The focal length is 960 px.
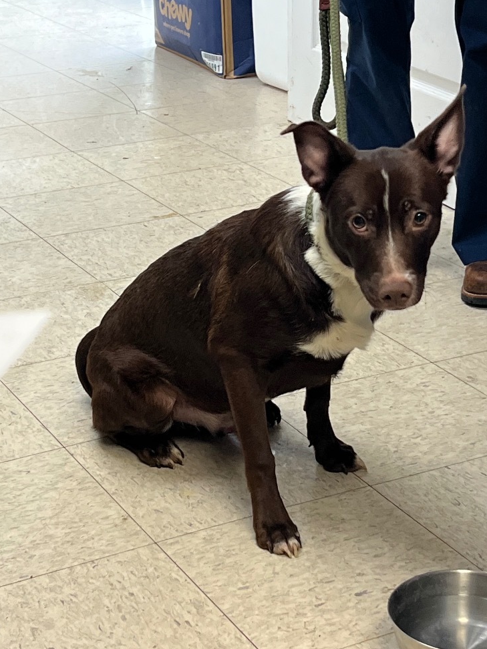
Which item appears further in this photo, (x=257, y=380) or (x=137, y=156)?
(x=137, y=156)

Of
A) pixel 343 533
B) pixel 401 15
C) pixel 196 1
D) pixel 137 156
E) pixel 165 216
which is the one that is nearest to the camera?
pixel 343 533

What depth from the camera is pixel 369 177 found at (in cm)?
151

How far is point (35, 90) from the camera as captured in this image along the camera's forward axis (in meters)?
5.05

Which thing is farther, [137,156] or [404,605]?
[137,156]

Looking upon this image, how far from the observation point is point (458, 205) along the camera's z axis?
283cm

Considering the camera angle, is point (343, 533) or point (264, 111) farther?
point (264, 111)

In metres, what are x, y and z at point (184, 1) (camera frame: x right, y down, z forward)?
(-0.33, -1.81, 5.39)

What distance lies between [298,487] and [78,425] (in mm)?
537

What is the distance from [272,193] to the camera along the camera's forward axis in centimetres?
355

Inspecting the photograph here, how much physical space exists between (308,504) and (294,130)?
0.75 meters

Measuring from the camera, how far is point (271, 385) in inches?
70.7

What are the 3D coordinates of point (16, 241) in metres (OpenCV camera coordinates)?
(-0.75, -0.28, 3.18)

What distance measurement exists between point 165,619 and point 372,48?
1930mm

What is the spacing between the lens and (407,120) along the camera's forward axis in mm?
2940

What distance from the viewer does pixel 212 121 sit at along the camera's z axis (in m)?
4.50

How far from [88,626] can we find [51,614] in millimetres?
72

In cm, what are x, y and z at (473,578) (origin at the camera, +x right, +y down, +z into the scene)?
(36, 40, 150)

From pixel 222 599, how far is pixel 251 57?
4184mm

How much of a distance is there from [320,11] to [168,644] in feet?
4.21

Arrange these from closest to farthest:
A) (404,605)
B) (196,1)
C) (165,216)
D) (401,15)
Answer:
(404,605) → (401,15) → (165,216) → (196,1)

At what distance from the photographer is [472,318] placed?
264cm

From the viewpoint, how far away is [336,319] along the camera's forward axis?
168 centimetres
